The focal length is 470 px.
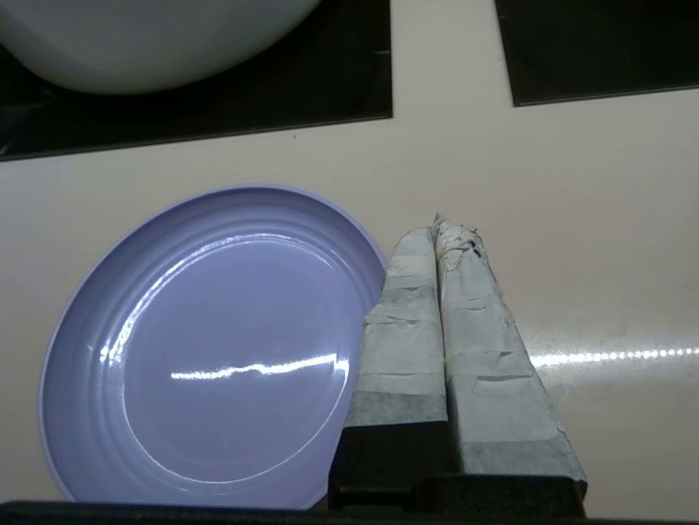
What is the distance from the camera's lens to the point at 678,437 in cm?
20.3

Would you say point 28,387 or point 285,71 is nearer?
point 28,387

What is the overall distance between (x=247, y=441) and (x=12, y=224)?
24.6 centimetres

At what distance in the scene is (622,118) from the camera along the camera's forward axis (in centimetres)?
29.0

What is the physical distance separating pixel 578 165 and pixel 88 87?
0.360 metres

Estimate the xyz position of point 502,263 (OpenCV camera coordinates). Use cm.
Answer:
(8.8, 0.0, 26.3)

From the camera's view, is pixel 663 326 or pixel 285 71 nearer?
pixel 663 326

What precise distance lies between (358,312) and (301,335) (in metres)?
0.035

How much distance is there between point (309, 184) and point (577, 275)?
17.7cm

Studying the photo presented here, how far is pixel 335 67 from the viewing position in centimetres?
36.7

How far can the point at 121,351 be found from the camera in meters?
0.286

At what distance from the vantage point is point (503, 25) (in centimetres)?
35.1

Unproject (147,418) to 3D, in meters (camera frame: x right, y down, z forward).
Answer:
(-0.108, 0.084, 0.267)

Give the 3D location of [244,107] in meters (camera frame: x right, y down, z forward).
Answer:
(-0.078, -0.117, 0.366)

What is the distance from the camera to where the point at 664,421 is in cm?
20.7

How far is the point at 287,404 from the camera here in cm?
25.2

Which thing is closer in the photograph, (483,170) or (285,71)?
(483,170)

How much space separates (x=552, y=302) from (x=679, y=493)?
10.2 centimetres

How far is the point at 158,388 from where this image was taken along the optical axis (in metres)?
0.274

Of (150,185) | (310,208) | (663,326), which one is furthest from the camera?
(150,185)

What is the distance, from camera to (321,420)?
9.61 inches

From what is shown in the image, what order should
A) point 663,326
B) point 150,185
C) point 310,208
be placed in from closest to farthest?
1. point 663,326
2. point 310,208
3. point 150,185

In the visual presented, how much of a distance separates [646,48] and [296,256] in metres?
0.282
